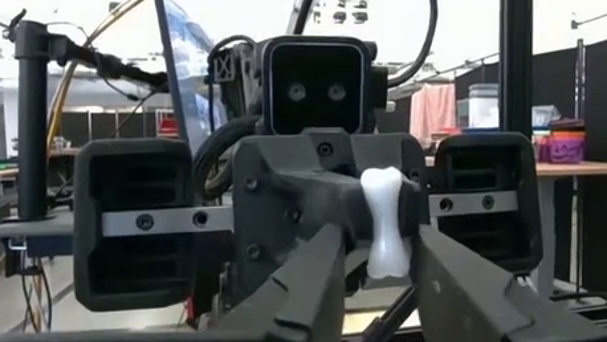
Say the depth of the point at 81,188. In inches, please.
6.3

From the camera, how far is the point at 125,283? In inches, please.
6.6

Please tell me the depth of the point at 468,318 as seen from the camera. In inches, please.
2.7

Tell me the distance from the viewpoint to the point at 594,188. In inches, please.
90.5

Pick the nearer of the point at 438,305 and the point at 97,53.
point at 438,305

